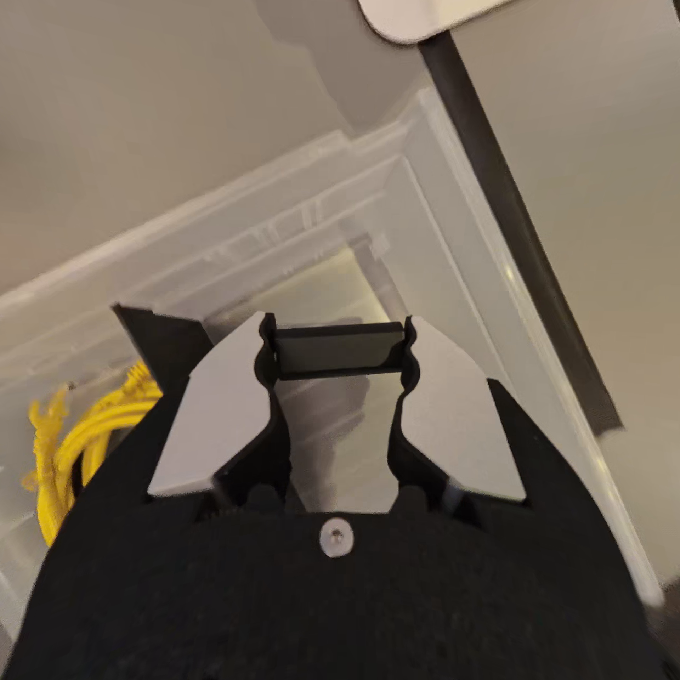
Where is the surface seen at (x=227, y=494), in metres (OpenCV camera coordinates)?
(-0.025, 0.034, 0.063)

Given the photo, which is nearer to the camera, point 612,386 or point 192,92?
point 192,92

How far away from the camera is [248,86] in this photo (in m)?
0.188

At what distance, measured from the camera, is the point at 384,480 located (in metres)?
0.210

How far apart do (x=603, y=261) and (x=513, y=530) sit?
245 mm

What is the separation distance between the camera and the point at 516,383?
127 mm

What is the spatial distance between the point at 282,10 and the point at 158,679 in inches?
11.73

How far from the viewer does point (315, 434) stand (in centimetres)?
20.5

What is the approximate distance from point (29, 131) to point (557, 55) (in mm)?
355

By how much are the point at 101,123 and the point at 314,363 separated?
0.713 ft

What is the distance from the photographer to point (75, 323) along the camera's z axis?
11.9 centimetres

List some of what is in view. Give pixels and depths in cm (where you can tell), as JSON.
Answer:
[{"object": "black switch", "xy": [336, 349], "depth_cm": 11.2}, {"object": "bin", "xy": [441, 184], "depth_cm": 10.9}, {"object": "cords", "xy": [73, 430]}]

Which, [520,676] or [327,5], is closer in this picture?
[520,676]

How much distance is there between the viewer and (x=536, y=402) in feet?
0.392

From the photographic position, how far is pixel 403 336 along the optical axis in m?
0.112

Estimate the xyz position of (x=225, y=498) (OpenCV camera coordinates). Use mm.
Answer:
(-25, 35, 63)

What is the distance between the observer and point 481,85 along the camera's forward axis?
0.198 m

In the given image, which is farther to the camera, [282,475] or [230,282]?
[282,475]
